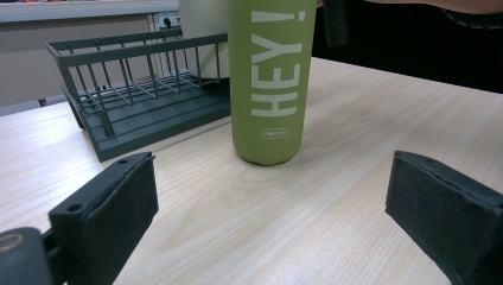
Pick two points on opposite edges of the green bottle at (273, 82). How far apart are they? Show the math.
Real span: about 6.5 cm
Edges: (230, 82), (307, 82)
Span in pixels = 307 - 230 = 77 px
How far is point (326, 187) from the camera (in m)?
0.221
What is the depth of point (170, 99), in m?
0.330
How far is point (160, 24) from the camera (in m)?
1.554
